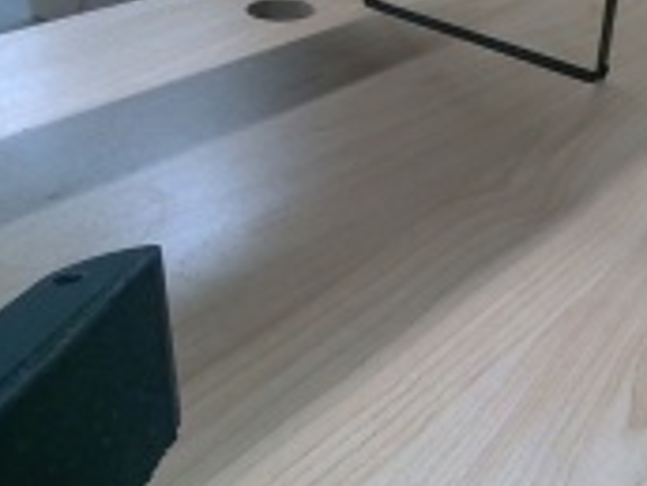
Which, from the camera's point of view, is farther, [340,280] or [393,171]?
[393,171]

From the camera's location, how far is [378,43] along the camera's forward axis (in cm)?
71.2

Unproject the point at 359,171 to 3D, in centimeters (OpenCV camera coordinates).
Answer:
(2.4, -4.5, 51.8)

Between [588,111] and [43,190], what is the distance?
1.243 ft

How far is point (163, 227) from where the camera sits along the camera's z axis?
0.464 meters

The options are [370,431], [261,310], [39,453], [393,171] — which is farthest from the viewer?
[393,171]

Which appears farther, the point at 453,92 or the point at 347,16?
the point at 347,16

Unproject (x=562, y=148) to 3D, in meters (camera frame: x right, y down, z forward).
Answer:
(0.165, -0.065, 0.546)

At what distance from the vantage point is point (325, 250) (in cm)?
44.4

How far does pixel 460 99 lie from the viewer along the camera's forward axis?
0.613m

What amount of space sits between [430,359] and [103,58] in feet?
1.377

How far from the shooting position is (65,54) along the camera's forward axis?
67.4cm

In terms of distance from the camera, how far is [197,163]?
52.7cm

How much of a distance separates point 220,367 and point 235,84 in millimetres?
310

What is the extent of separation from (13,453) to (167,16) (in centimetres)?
72.6

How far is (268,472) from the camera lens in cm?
32.1

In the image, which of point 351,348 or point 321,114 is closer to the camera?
point 351,348

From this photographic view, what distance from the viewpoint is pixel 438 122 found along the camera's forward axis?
57.9 centimetres

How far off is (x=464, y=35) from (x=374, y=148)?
0.236 m

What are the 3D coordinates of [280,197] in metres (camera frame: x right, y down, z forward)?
(-0.024, -0.027, 0.492)

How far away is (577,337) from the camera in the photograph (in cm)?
38.1

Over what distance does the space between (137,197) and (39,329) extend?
1.389ft

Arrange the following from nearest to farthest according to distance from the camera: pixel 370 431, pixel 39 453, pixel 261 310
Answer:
pixel 39 453
pixel 370 431
pixel 261 310
